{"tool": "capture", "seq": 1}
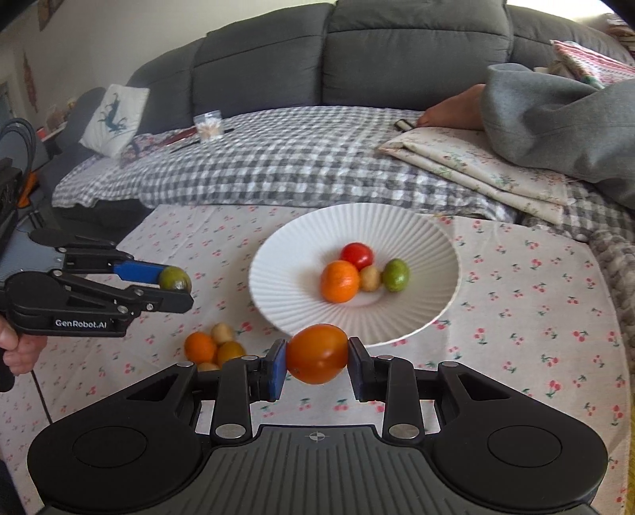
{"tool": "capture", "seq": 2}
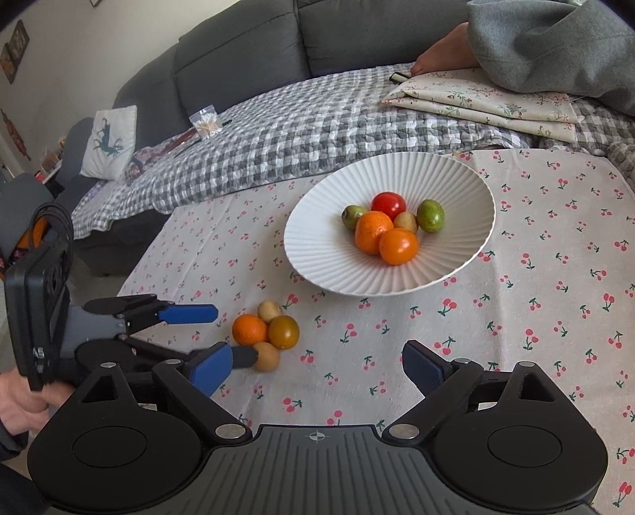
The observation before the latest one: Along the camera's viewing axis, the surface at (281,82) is 85.0 cm out.
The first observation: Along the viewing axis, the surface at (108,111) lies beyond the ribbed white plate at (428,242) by 71.8 cm.
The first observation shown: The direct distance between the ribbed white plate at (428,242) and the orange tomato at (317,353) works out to 23.3 cm.
